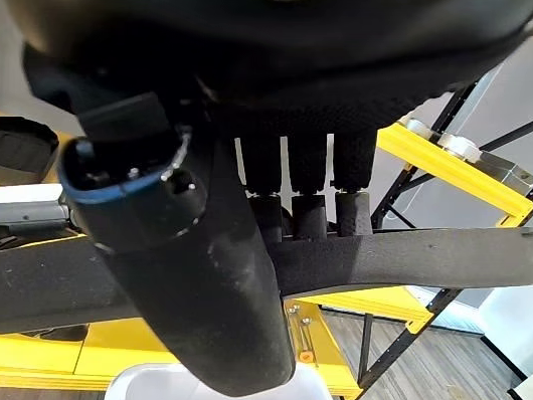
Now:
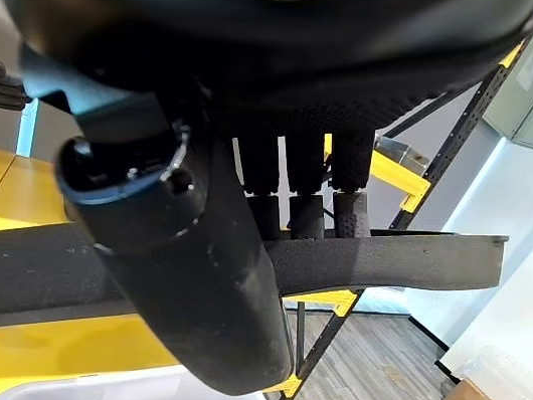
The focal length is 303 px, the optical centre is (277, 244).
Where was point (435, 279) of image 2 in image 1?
moved
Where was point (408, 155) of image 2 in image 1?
[514, 173]
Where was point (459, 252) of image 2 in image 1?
moved
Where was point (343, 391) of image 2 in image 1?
out of view
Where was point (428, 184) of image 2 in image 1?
out of view
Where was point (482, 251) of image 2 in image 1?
moved
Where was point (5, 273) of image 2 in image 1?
moved
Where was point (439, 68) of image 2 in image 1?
on the gripper
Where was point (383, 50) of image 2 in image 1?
on the gripper
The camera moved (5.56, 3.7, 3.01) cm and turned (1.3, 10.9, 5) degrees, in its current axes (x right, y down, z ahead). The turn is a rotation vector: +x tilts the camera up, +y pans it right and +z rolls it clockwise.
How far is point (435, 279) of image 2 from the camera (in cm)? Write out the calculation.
Same point in image 1: it moved, so can't triangulate
Depth by eye ≈ 11.3 cm
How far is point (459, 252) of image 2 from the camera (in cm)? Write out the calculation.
Same point in image 1: it moved, so can't triangulate
Depth by eye ≈ 11.4 cm
